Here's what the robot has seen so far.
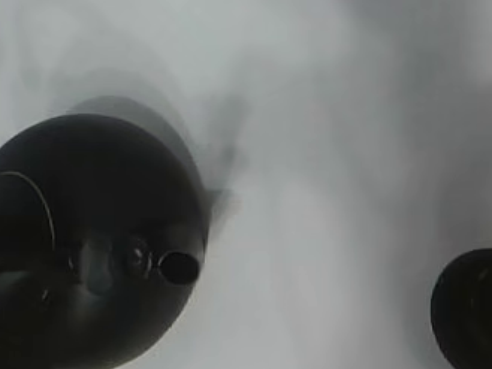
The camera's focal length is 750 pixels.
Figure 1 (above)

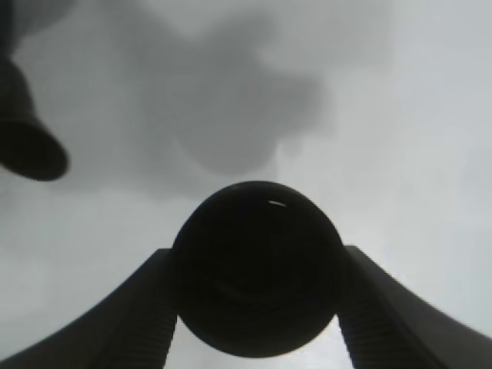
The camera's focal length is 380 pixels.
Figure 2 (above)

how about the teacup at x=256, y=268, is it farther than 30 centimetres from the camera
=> no
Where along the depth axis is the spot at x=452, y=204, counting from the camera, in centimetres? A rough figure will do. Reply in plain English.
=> It's about 22 centimetres away.
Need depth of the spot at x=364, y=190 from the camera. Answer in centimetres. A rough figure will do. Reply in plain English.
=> About 22 centimetres.
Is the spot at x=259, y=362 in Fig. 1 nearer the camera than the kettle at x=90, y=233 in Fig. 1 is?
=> no
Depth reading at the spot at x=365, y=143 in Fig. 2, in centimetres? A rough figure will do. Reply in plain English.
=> About 22 centimetres.
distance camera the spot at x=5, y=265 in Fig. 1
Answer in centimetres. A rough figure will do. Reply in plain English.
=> About 30 centimetres from the camera.
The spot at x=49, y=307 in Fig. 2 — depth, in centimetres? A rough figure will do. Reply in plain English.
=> 19 centimetres.
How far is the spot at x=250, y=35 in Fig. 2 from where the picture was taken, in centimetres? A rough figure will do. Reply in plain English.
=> 17 centimetres or so.
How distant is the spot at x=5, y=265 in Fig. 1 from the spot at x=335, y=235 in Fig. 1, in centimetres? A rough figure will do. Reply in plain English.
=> I'd say 14 centimetres.
